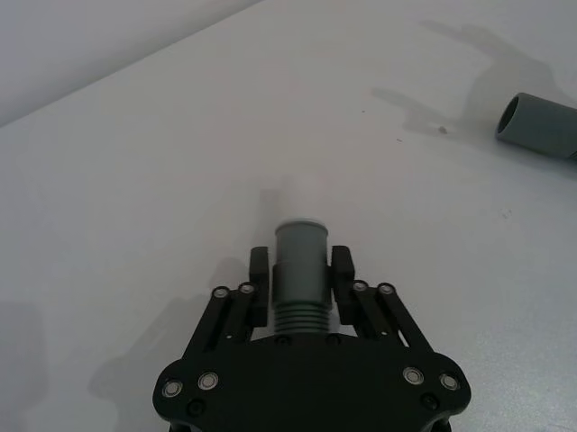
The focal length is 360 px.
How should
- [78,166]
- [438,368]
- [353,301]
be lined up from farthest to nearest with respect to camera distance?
[78,166] → [353,301] → [438,368]

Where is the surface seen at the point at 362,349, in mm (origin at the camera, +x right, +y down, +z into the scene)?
(23, 41, 109)

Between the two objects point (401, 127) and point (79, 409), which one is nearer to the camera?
point (79, 409)

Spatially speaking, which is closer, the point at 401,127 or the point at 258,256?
the point at 258,256

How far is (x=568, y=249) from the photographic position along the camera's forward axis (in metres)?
0.207

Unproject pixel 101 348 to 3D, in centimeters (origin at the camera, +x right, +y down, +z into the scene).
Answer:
(-8.4, 6.0, 15.9)

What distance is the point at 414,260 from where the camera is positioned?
0.183 m

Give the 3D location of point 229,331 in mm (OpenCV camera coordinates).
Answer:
(-21, 42, 129)

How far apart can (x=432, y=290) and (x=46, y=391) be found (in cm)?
18.1

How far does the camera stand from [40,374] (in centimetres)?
15.3

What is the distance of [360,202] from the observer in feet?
0.657

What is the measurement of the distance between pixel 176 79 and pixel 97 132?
0.212ft

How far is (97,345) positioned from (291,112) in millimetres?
173

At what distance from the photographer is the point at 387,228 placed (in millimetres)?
192

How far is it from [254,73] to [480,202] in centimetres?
17.4

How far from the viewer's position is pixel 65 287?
0.174 m

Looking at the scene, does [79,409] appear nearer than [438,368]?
No

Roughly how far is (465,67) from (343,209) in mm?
174

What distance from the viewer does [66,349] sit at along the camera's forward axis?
0.159 m

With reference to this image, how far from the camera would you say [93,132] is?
0.740 feet

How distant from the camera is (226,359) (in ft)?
0.355

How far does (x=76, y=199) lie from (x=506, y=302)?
9.43 inches

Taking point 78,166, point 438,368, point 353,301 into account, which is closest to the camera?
point 438,368
